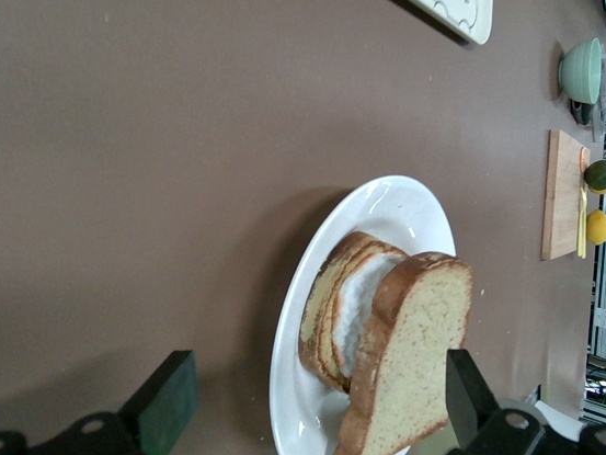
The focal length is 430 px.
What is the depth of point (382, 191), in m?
0.29
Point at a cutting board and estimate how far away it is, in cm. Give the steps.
Position in the image: (560, 226)
Edge pixels: (559, 256), (567, 135)
Apparent span = √((567 − 559)² + (256 − 135)²) = 121 px
Real span ≈ 23.4 cm
Distance = focal length × real span ÷ apparent span = 430 × 23.4 ÷ 121 = 83.2 cm
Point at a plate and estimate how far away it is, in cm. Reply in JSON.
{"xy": [397, 209], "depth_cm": 31.9}
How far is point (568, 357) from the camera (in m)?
1.05
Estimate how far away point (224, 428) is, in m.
0.23
